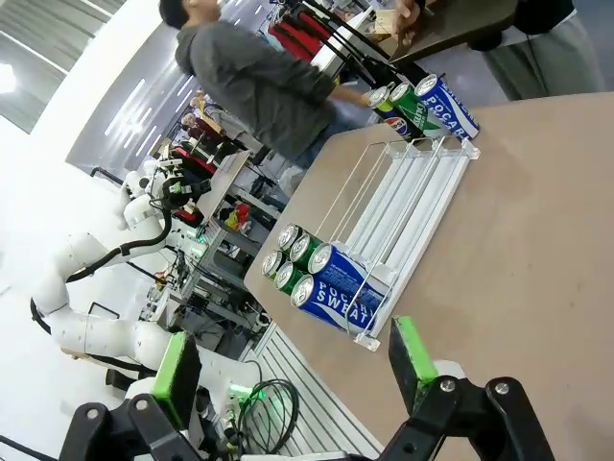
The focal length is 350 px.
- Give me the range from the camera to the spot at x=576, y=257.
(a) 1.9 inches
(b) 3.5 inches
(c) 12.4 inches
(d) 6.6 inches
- c
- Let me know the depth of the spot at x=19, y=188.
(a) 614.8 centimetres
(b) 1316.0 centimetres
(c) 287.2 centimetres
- c
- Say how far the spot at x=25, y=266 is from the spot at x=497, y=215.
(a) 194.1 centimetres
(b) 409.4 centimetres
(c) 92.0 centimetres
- b
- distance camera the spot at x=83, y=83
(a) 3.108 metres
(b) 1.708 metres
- a
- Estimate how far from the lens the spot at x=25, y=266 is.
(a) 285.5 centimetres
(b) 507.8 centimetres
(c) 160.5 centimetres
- a
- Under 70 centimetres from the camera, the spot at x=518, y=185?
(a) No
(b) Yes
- b
